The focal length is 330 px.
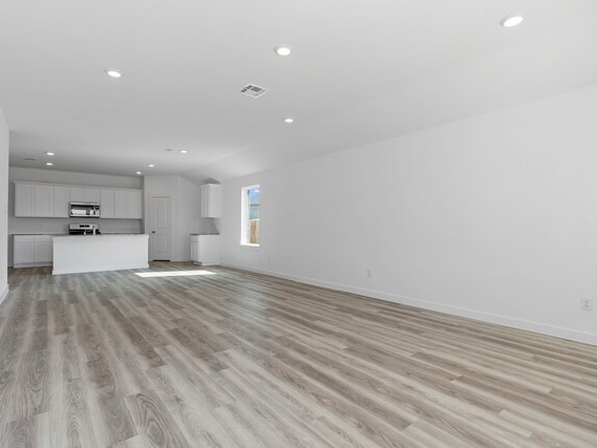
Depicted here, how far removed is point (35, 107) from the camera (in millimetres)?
4350

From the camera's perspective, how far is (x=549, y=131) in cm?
339

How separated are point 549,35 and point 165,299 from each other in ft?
17.1

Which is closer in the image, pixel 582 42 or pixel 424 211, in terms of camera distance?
pixel 582 42

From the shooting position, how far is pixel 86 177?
9831 mm

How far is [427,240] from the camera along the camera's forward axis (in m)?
4.44

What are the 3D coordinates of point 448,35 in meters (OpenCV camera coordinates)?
(1.23, -1.56, 2.73)

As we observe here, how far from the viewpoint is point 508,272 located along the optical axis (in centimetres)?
366

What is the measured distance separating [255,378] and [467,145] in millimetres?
3562

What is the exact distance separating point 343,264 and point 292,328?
7.77ft

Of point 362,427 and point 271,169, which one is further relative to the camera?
point 271,169

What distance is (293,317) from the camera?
12.7 feet

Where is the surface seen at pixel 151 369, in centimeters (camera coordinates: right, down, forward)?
(-107, 106, 236)

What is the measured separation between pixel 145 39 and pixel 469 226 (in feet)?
12.9

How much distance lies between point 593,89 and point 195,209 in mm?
9715

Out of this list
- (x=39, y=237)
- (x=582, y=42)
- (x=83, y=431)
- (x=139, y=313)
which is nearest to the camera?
(x=83, y=431)

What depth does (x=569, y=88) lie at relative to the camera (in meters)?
3.23

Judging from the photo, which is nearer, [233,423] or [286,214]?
[233,423]

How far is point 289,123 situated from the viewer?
510 centimetres

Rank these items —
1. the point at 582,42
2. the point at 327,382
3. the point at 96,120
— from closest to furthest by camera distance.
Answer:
the point at 327,382
the point at 582,42
the point at 96,120

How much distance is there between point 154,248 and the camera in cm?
1027

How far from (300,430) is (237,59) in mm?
3071

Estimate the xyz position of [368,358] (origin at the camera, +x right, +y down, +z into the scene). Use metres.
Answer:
(0.56, 1.08, 2.66)
